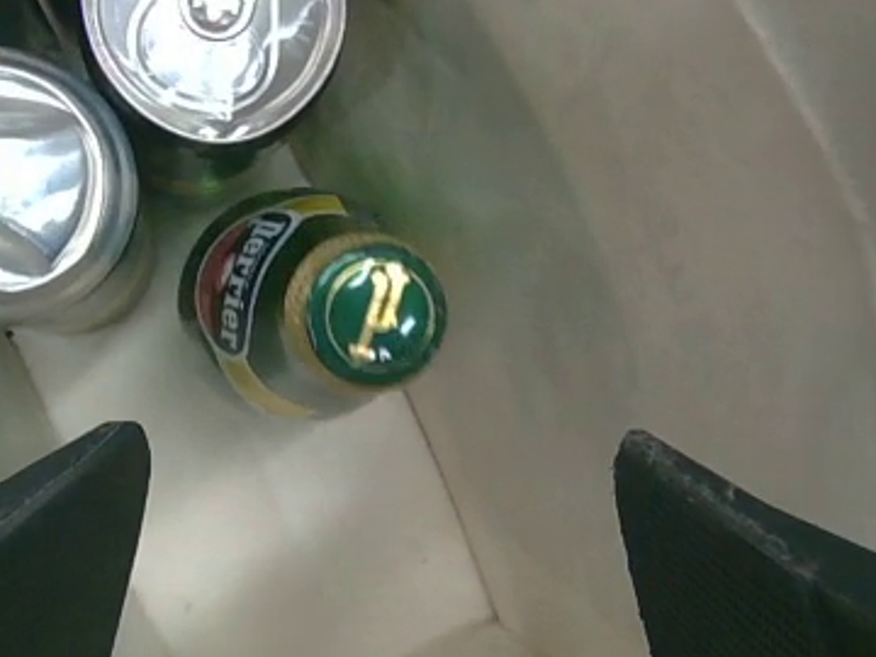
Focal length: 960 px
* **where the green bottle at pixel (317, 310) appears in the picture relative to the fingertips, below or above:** above
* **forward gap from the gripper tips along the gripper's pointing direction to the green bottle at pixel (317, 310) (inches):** 1
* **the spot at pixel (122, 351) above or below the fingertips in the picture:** above
